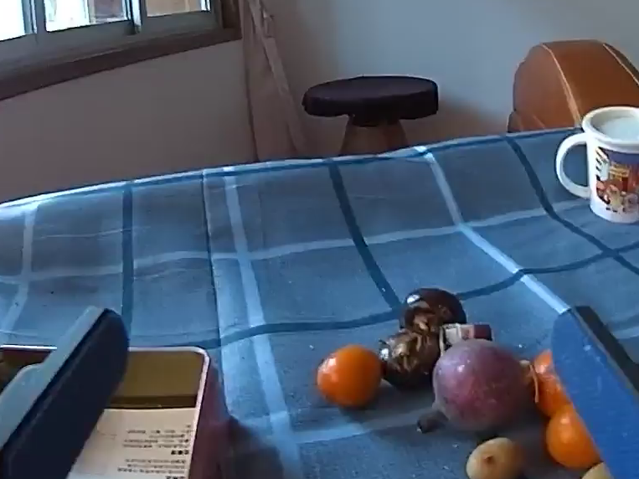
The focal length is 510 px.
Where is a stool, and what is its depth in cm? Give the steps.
Pixel: (377, 103)
Endpoints: (316, 117), (436, 112)
Size in pixels = √((436 − 316)² + (117 − 112)²) = 120 px
Physical size ≈ 51.5 cm
Distance = focal length × physical size ÷ size in pixels = 510 × 51.5 ÷ 120 = 218.9 cm
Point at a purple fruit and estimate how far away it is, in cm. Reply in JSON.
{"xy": [479, 383], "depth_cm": 22.7}
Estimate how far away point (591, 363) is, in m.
0.09
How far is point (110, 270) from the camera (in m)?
0.41
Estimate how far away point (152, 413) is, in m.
0.26
